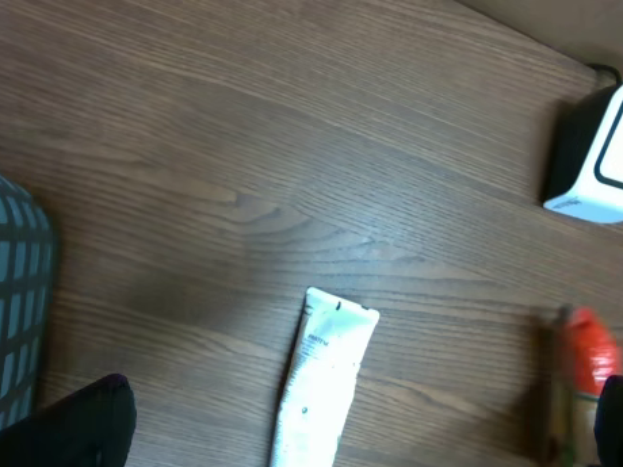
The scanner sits 39.8 cm from the gripper's fingertips.
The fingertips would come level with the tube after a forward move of 21.4 cm.
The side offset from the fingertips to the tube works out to 3.1 cm to the left.
